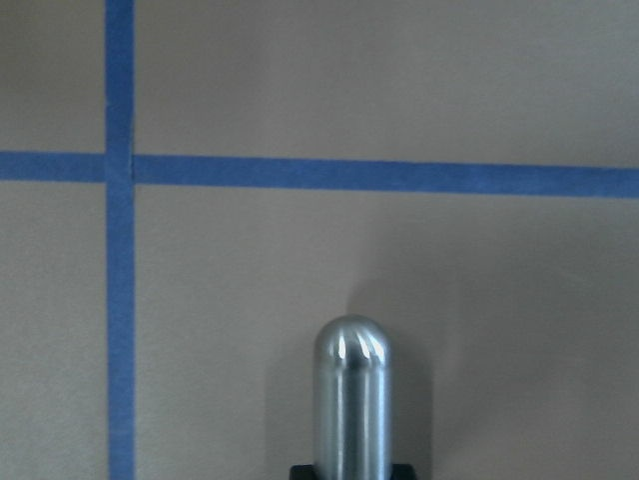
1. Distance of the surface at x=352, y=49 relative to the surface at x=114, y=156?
~8.6 centimeters.
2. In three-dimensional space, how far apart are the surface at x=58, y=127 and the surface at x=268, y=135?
~7.0 centimeters.
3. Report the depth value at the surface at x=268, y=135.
~15.3 centimeters.
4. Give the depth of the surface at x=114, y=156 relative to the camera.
~15.6 centimeters.
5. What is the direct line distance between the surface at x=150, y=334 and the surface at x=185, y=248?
~3.3 centimeters.
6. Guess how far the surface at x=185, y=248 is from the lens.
~15.8 centimeters.
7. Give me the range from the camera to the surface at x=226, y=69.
~15.1 centimeters.
